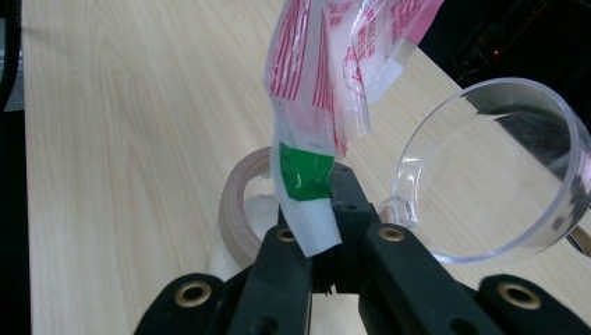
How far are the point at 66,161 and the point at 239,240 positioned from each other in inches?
7.04

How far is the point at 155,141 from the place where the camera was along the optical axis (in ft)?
0.87

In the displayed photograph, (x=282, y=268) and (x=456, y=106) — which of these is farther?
(x=456, y=106)

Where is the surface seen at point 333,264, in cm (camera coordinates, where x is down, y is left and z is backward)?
(2.6, -1.1, -8.2)

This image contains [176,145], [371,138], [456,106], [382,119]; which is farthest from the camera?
[382,119]

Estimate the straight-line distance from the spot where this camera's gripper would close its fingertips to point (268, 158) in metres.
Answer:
0.06

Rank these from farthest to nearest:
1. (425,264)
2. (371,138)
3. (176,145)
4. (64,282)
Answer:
(371,138), (176,145), (64,282), (425,264)

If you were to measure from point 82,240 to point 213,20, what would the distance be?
336 mm

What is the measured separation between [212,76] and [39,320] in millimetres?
262

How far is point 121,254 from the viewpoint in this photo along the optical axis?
7.92 inches

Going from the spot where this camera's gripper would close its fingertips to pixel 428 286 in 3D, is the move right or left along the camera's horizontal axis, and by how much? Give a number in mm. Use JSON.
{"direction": "right", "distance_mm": 16}

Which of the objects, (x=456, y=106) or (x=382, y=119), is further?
(x=382, y=119)

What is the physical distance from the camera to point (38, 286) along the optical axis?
17.7cm

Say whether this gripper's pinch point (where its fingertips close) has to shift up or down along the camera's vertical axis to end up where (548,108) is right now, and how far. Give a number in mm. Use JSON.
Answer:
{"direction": "up", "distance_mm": 30}

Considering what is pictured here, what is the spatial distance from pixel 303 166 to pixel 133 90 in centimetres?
28.0

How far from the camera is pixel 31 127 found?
238 mm

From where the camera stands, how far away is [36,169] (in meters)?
0.22

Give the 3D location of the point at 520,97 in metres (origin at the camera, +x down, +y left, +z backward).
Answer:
(-0.028, -0.090, -0.120)

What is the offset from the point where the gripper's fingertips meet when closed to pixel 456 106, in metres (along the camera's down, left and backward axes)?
(-0.037, -0.067, -0.030)

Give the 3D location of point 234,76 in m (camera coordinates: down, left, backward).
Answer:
(-0.108, 0.070, -0.355)

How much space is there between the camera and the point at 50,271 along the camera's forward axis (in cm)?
18.4

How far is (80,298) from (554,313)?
0.727ft

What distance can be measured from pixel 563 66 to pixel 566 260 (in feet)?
4.59

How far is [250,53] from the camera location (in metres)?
0.39

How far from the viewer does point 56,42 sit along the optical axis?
30.3 cm

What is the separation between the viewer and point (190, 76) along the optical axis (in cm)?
33.2

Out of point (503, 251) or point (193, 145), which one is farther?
point (193, 145)
